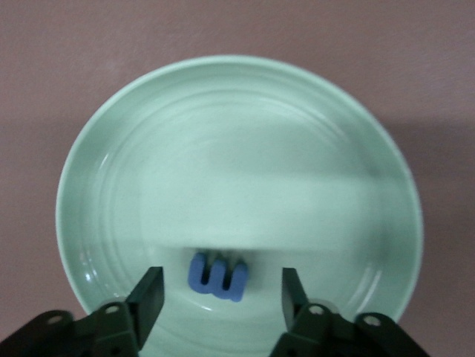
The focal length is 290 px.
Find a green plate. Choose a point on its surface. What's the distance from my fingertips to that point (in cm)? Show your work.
Where the fingertips would meet: pixel (221, 290), depth ≈ 16.4 cm
Green plate: pixel (133, 149), depth ≈ 16.8 cm
Forward = object depth − fingertip depth = 16.8 − 16.4 = 0.4 cm
Right of the fingertips ≈ -5.2 cm
Down from the fingertips ≈ -8.1 cm
Straight-line distance = √(forward² + right² + down²) = √(0.4² + (-5.2)² + (-8.1)²) = 9.6 cm
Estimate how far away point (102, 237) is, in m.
0.181
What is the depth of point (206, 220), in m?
0.177
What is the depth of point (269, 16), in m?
0.152
